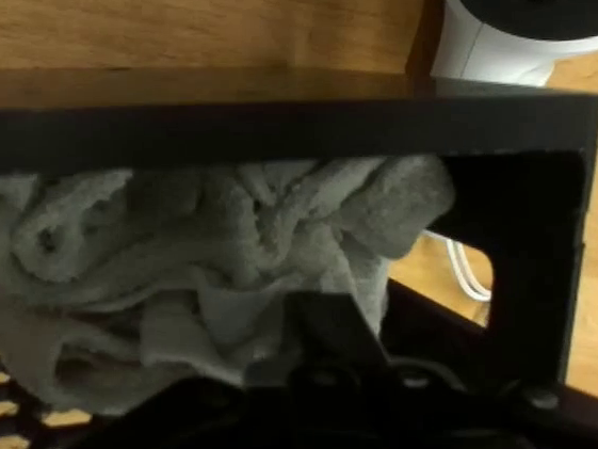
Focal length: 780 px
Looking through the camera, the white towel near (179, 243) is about 171 millimeters away.
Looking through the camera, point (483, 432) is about 110 millimeters away.
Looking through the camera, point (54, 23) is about 232 millimeters away.
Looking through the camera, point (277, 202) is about 181 millimeters away.
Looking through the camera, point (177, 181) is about 176 millimeters away.
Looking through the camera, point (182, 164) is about 119 millimeters away.
